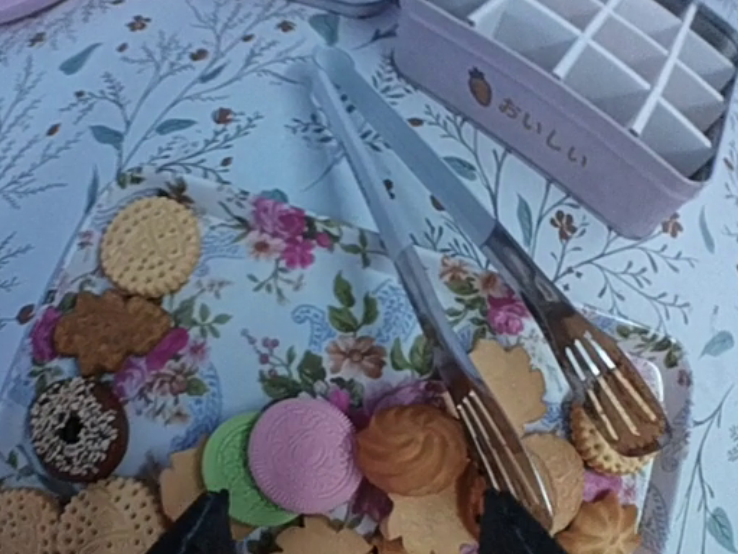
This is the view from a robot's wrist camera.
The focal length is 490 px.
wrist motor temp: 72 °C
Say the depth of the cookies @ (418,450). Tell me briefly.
Close to 6.4 in.
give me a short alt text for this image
Assorted cookies and a pair of slotted tongs on a floral tray, next to a divided box on a patterned tablecloth.
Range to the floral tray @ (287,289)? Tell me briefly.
8.3 in, roughly.
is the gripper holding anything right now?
No, the dark fingertips at the bottom edge don't appear to be holding anything.
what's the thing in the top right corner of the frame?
It's a pinkish-purple box with a white divider grid inside.
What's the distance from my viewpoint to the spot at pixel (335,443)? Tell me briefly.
I'd estimate 7.0 in.
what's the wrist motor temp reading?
The wrist motor temp reads 72 °C.
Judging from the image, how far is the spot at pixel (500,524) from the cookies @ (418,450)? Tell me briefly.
I get 3.2 in.
